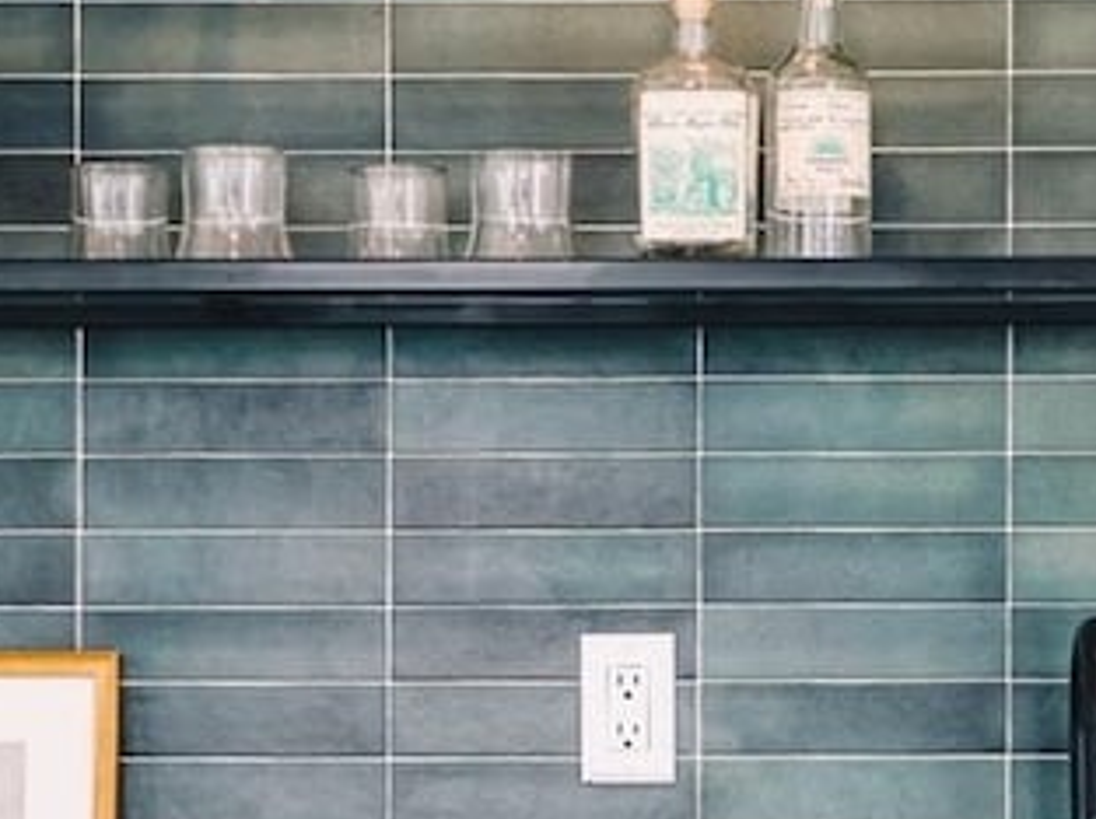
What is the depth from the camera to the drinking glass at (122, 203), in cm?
264.3
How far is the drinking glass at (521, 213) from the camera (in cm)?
261.7
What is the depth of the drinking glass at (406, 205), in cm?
262.1
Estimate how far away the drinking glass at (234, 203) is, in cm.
261.3
